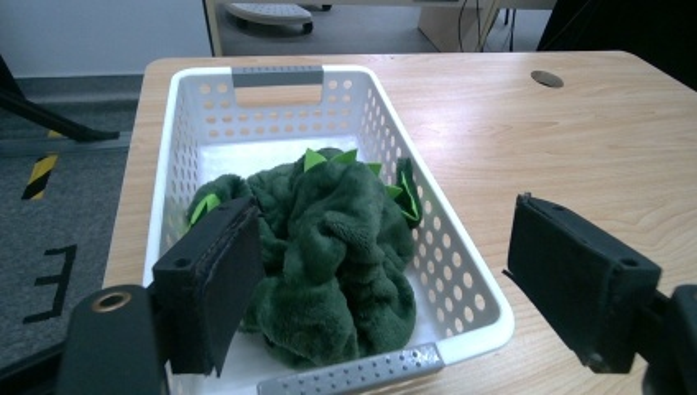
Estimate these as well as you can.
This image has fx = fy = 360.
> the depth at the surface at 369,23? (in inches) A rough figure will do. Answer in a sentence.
From where the picture was taken, the surface at 369,23 is about 76 in away.
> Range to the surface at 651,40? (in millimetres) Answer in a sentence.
The z-distance from the camera to the surface at 651,40 is 1183 mm.
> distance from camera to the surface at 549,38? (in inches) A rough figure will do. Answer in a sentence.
The surface at 549,38 appears at a camera distance of 60 in.
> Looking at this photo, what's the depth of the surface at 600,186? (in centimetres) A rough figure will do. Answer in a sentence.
The distance from the camera to the surface at 600,186 is 37 cm.
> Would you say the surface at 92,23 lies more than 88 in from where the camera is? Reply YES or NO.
NO
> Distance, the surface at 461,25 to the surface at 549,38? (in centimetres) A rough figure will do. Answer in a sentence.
The distance separating the surface at 461,25 and the surface at 549,38 is roughly 39 cm.
